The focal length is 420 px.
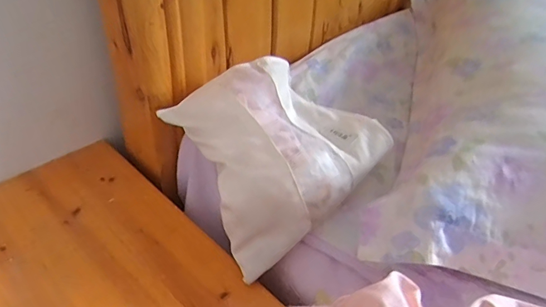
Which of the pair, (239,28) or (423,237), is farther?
(239,28)

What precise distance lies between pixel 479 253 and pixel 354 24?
508mm

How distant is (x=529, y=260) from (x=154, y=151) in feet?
1.304

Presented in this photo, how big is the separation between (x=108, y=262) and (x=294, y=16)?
41.1 centimetres

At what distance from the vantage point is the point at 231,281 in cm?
41.4

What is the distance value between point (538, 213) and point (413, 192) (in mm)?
95

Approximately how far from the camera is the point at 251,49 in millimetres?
574

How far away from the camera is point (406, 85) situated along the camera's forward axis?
0.632 meters

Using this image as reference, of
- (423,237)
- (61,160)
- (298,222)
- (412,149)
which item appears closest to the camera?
(423,237)

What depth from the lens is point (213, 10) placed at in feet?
1.642

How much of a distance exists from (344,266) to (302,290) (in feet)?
0.159

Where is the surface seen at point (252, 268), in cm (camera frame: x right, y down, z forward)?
(-2.0, 11.1, 40.7)

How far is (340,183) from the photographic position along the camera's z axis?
40.4 centimetres

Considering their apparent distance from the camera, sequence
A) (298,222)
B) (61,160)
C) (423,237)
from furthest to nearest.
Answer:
(61,160)
(298,222)
(423,237)

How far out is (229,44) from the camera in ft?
1.778

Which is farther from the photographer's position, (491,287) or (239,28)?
(239,28)

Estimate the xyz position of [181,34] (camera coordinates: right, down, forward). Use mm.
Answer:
(-98, -128, 454)

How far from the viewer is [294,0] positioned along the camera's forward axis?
0.604 m

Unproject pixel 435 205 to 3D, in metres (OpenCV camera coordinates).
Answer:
(0.129, 0.041, 0.338)

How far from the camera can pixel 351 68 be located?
63.5 cm

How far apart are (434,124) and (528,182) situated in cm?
12.7

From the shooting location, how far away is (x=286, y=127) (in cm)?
43.2
